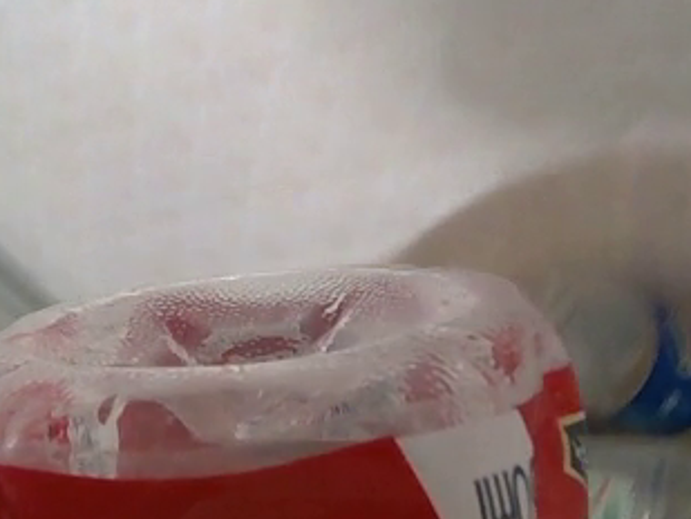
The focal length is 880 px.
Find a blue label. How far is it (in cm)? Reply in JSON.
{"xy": [674, 401], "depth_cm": 37.2}
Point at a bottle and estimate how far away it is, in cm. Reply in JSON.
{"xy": [647, 367], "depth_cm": 36.9}
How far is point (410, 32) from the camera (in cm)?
54.4
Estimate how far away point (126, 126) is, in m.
0.68
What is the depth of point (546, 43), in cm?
52.6
